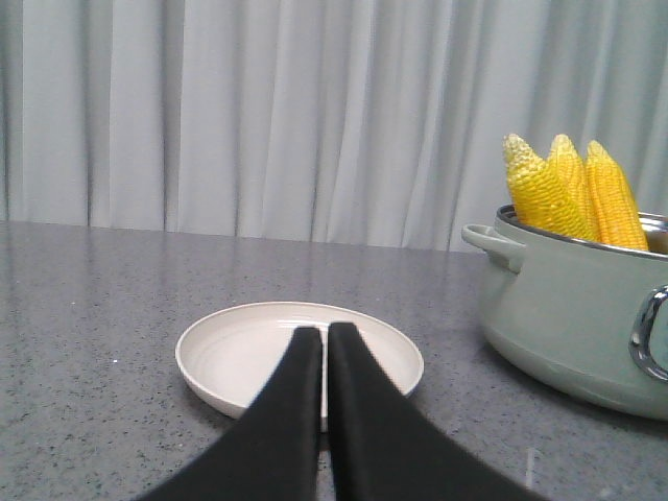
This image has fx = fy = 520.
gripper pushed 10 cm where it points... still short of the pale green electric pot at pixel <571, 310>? Yep.
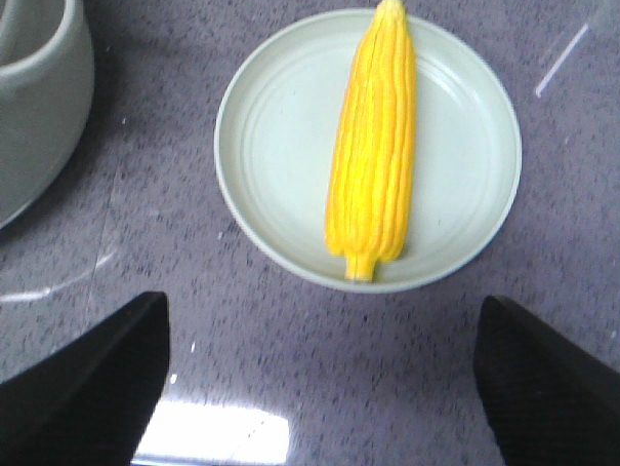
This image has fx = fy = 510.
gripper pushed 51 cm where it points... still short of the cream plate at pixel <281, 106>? Nope.
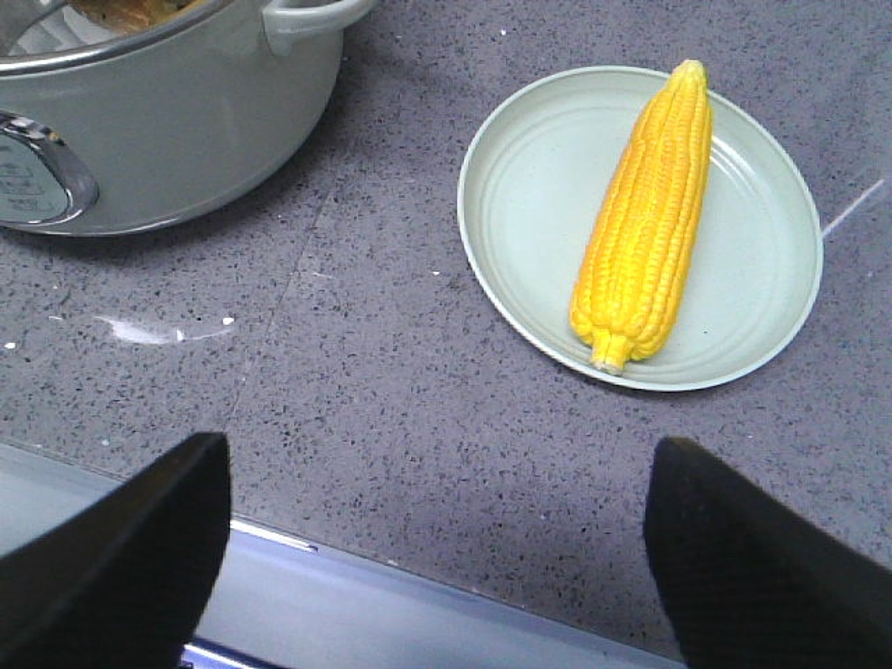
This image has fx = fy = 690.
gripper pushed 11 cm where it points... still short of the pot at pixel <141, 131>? Yep.
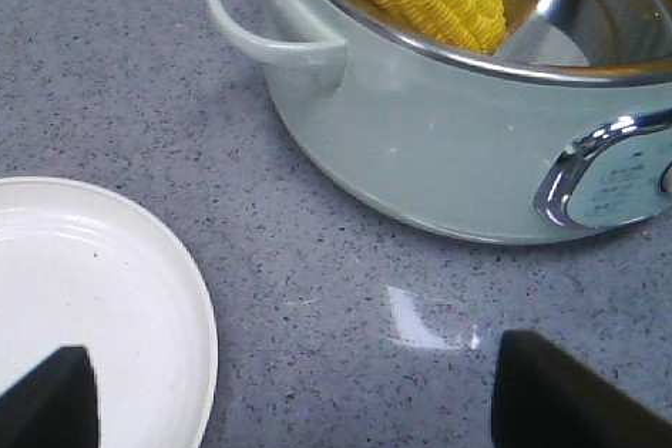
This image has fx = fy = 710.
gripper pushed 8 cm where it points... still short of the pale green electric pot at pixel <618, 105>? Yep.
